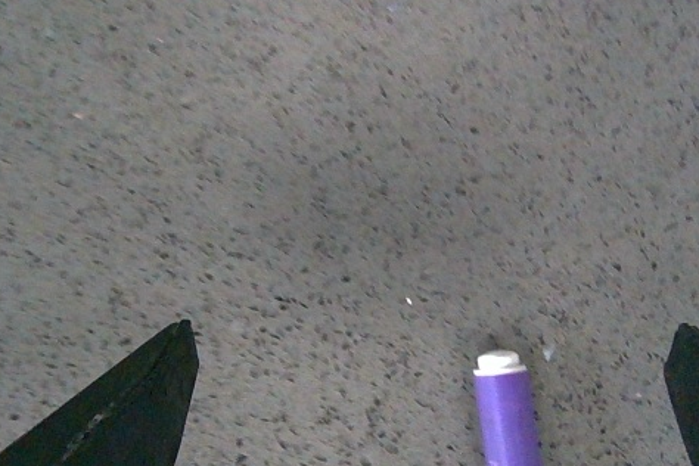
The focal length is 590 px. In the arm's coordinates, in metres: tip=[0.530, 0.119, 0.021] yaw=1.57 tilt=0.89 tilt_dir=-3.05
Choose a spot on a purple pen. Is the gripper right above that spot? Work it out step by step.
Purple pen: at (502, 378)
Going straight down, the gripper lands at: (424, 389)
Gap right in the picture ~ 0.021 m
Gap up in the picture ~ 0.002 m
Picture right, in the arm's axes = (cos(yaw), sin(yaw)) = (cos(1.57), sin(1.57)) = (0.001, 1.000)
Picture up, in the arm's axes = (-sin(yaw), cos(yaw)) = (-1.000, 0.001)
Move = gap right * picture right + gap up * picture up = 0.021 * (0.001, 1.000) + 0.002 * (-1.000, 0.001) = (-0.002, 0.021) m
New position = tip + move = (0.530, 0.119) + (-0.002, 0.021) = (0.528, 0.140) m
Length of the move = sqrt((-0.002)**2 + 0.021**2) = 0.021 m
Lined up (within 0.02 m)? 0.021 >= 0.02, so no
